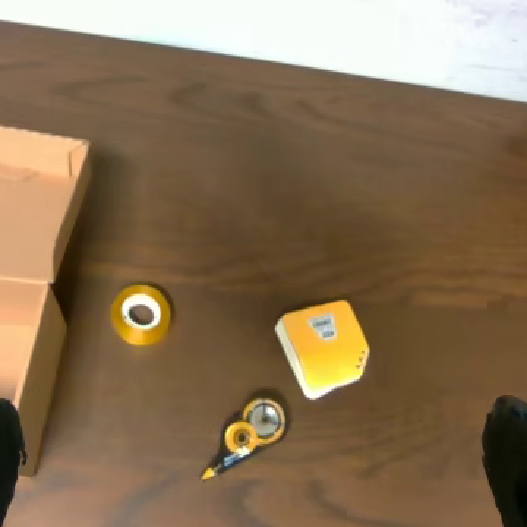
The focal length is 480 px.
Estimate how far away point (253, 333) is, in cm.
48.2
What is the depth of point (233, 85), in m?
0.63
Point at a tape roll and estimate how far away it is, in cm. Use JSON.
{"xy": [141, 331], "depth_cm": 44.4}
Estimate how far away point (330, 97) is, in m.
0.65
